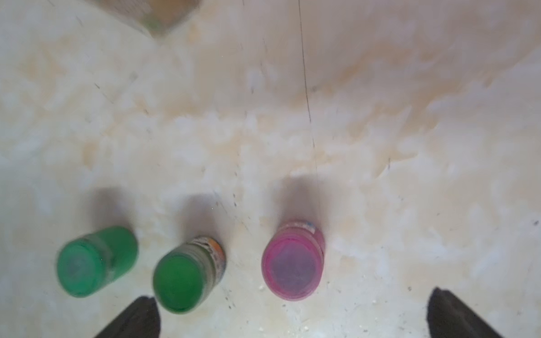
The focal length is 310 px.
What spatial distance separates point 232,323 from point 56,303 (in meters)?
0.138

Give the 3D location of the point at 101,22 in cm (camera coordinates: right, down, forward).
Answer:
(-12.4, -10.1, 22.6)

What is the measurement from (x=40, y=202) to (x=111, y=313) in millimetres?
95

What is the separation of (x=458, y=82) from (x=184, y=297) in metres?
0.195

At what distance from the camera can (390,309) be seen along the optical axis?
0.188 meters

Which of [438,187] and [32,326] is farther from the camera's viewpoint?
[32,326]

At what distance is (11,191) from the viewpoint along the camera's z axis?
0.254m

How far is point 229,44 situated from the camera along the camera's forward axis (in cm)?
20.2

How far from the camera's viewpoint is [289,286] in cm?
16.7

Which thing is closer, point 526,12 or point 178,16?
point 526,12

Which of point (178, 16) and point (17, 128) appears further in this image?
point (17, 128)

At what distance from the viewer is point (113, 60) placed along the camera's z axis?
22.5 cm

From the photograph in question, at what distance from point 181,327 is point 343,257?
0.121 metres

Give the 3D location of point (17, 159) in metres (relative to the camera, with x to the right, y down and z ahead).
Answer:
(-0.194, -0.008, 0.251)

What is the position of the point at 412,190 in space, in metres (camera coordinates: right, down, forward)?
(0.086, 0.011, 0.180)

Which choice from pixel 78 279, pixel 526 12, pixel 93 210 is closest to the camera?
pixel 526 12

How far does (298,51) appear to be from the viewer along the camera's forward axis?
191mm

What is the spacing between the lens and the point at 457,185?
0.569 feet

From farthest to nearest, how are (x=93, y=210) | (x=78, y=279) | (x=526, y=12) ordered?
(x=93, y=210), (x=78, y=279), (x=526, y=12)

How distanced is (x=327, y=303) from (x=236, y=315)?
61 mm

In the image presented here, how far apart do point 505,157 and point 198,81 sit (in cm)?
19.6

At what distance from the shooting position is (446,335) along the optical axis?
3.54 inches

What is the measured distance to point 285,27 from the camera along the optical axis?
192 mm
